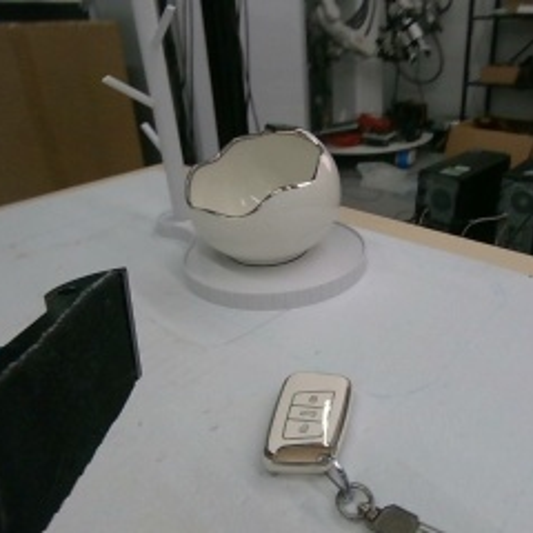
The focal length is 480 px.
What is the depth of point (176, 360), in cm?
32.8
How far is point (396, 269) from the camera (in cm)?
43.0
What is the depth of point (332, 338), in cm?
34.2
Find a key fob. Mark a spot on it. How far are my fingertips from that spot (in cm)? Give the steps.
Where the fingertips would meet: pixel (350, 294), depth ≈ 11.2 cm
Key fob: pixel (312, 411), depth ≈ 25.8 cm
Ahead = object depth - fingertip depth = 25.8 - 11.2 = 14.6 cm
Right of the fingertips ≈ -0.9 cm
Down from the fingertips ≈ 7.2 cm
Total distance = √(ahead² + right² + down²) = √(14.6² + (-0.9)² + 7.2²) = 16.3 cm
